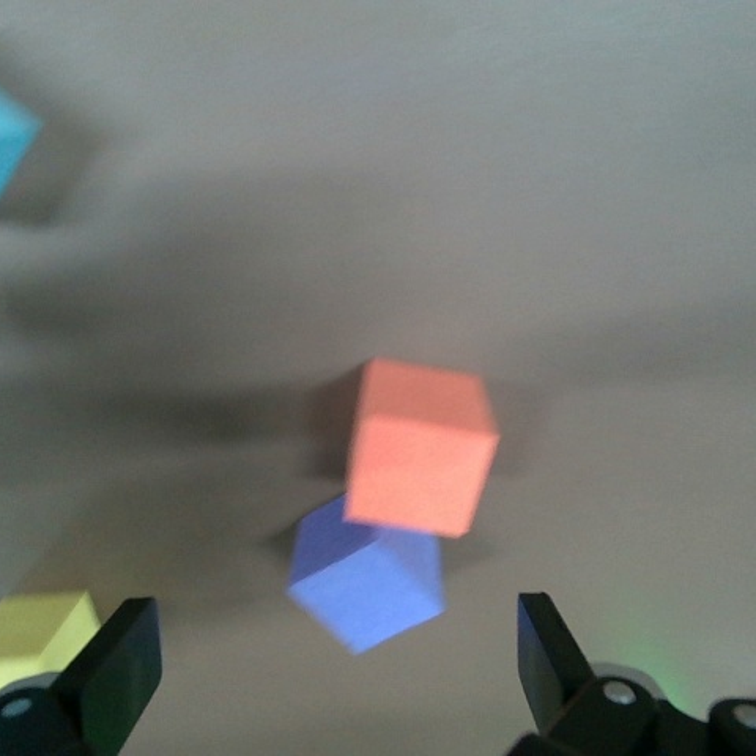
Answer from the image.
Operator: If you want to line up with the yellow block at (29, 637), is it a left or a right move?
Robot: Left, I think.
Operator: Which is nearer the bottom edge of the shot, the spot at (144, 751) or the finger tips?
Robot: The spot at (144, 751) is closer to the bottom edge than the finger tips.
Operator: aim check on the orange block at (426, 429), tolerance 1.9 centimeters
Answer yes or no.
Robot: no
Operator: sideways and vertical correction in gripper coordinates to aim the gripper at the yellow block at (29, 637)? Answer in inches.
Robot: The sideways and vertical offset from the gripper's axis to the yellow block at (29, 637) is 8.0 inches to the left and 4.8 inches down.
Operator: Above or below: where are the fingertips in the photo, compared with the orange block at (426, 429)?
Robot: In the photo, the fingertips are below the orange block at (426, 429).
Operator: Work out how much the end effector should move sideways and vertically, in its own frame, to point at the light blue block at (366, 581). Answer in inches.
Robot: Go 0.2 inches to the right and 2.4 inches down.
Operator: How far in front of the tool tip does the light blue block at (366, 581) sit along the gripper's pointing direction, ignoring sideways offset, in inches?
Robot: It's 5.7 inches.
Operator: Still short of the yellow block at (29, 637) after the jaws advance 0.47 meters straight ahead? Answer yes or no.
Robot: no
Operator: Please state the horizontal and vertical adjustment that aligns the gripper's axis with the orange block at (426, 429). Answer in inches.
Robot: In gripper coordinates, pointing the fingers straight at the orange block at (426, 429) calls for a shift of 1.2 inches to the right and 1.0 inches up.
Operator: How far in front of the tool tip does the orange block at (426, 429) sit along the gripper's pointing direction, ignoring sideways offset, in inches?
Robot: Still 4.3 inches.
